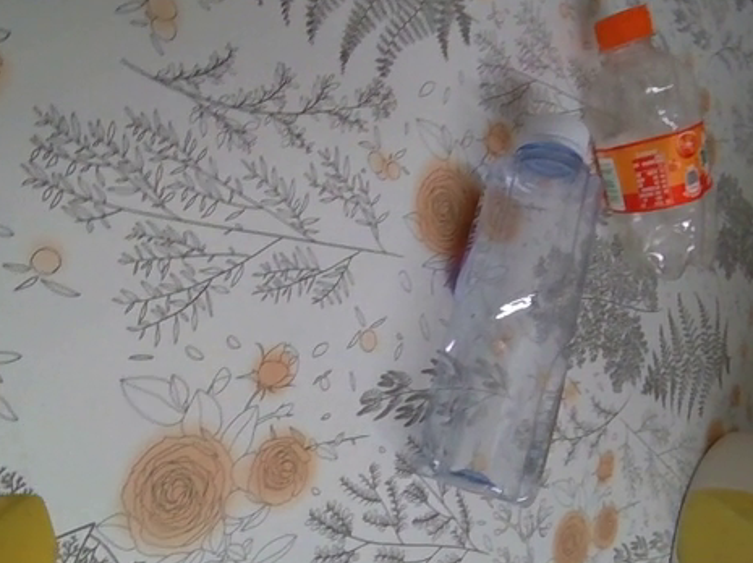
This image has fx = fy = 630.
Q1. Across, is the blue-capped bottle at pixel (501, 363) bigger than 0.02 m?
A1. yes

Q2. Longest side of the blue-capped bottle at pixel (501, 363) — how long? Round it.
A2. 0.18 m

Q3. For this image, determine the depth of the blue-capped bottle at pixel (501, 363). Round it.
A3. 0.26 m

